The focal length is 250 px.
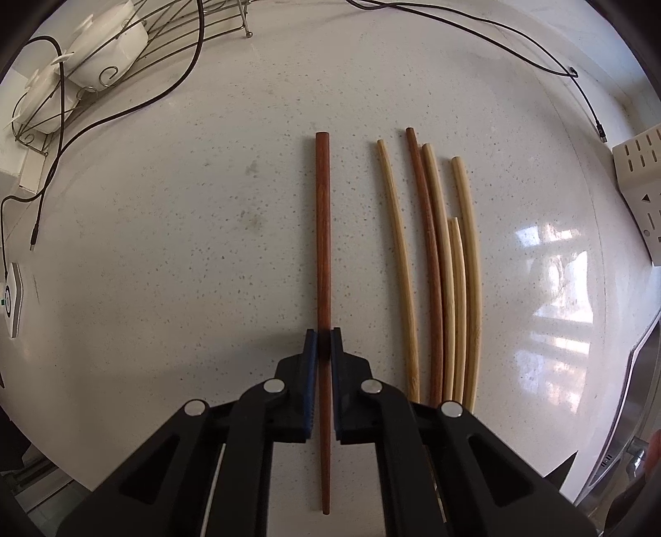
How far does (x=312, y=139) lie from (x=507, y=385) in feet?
0.650

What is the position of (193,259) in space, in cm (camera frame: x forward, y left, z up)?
(13.0, 7.6, 1.0)

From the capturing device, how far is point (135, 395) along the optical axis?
128 mm

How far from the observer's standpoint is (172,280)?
0.130 m

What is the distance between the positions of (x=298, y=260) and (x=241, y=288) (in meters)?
0.034

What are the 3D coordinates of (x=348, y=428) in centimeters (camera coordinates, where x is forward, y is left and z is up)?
(6.3, -0.6, -4.3)

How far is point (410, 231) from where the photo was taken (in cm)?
13.0

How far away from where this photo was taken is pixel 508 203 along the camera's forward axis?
12.9 cm

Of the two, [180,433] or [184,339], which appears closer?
[180,433]

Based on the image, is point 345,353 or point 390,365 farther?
point 390,365

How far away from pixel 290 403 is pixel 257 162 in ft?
0.408

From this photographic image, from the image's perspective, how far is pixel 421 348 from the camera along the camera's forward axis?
0.127 metres

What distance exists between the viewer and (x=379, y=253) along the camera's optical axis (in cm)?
12.9

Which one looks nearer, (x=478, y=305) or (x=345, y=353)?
(x=345, y=353)

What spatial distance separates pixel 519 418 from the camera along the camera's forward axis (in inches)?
4.90

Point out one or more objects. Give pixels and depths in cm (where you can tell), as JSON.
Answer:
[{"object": "dark red-brown chopstick", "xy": [323, 231], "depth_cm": 12.8}, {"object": "cream holder", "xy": [640, 186]}]

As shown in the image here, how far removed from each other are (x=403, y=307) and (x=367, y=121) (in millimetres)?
111

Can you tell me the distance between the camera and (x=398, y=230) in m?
0.128
